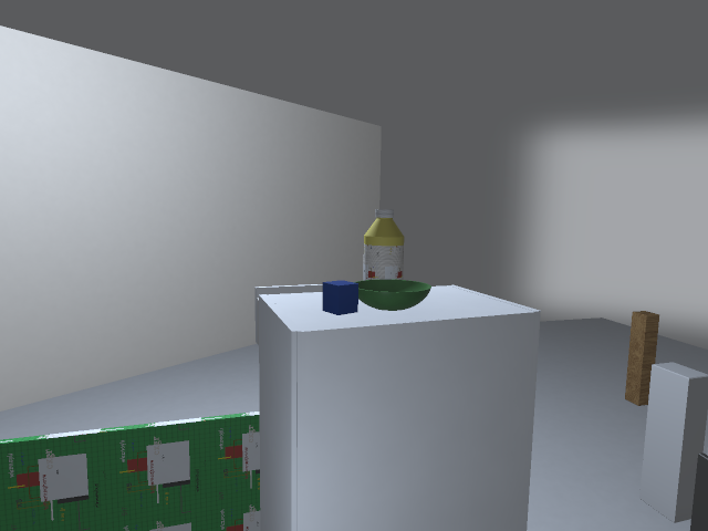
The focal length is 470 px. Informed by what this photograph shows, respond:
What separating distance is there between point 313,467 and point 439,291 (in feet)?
1.225

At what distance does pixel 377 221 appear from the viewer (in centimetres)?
75.9

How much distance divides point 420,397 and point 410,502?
144 mm

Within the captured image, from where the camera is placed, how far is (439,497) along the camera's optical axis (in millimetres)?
639

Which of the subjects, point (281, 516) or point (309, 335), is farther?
point (281, 516)

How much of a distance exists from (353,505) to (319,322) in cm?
23.3

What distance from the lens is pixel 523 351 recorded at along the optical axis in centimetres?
66.0

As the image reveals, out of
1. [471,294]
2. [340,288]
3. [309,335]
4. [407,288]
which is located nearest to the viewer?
[309,335]

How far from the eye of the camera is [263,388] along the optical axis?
74.6 cm

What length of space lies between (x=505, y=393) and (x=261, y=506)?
0.446 m

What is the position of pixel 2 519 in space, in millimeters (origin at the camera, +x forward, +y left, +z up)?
(1087, 744, -543)

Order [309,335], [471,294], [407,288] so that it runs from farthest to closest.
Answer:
[471,294]
[407,288]
[309,335]

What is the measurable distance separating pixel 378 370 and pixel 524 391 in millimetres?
239

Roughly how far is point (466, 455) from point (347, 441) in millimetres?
181

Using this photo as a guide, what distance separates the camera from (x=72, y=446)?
3.615ft

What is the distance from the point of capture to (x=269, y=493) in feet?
2.367

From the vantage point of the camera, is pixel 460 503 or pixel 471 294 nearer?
pixel 460 503

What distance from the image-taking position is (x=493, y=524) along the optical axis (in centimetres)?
67.8

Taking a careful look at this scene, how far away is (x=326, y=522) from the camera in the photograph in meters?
0.586

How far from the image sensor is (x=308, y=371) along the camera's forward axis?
1.820 feet

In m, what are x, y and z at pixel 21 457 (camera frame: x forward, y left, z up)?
(1.081, 0.703, -0.410)

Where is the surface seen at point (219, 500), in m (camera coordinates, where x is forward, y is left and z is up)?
(1.195, 0.325, -0.576)
